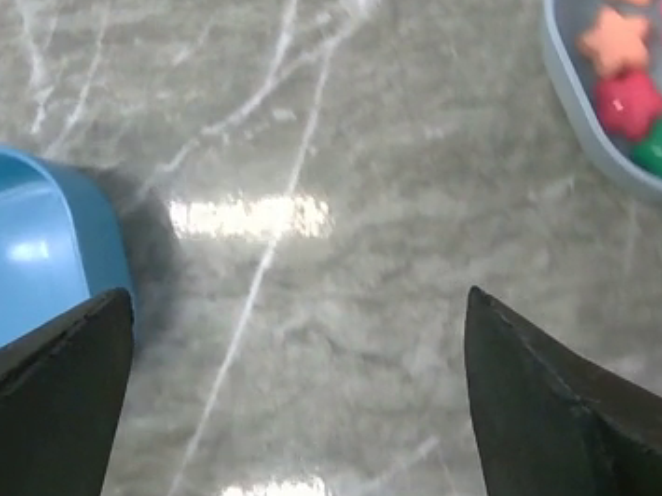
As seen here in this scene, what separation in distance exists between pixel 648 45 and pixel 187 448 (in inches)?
8.82

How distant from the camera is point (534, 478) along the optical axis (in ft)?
0.332

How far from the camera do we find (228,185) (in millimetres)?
287

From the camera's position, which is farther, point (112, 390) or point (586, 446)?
point (112, 390)

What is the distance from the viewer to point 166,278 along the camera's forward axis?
291mm

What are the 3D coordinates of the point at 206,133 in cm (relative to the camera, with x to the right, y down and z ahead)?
(-5.0, -4.6, 28.9)

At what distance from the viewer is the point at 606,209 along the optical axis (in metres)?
0.259

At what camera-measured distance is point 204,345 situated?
0.287m

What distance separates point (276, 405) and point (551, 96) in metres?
0.153

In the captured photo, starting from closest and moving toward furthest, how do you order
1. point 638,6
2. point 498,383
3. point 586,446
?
point 586,446 → point 498,383 → point 638,6

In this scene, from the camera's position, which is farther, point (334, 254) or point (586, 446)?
point (334, 254)

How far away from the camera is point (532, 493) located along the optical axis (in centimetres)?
10.2

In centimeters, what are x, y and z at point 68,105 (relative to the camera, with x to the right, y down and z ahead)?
(-11.0, -6.0, 30.2)

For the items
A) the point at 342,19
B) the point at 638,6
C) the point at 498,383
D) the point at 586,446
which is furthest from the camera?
the point at 342,19

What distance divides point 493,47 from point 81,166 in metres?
0.171

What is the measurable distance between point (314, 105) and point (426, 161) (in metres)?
0.048

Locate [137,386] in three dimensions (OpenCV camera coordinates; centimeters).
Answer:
(-7.7, 5.5, 29.2)

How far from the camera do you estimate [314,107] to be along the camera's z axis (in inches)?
11.05

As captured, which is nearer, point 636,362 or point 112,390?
point 112,390

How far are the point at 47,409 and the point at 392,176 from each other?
18.6cm

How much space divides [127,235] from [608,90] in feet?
0.618

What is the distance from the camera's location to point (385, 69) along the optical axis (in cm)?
27.6

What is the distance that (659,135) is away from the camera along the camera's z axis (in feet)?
0.793
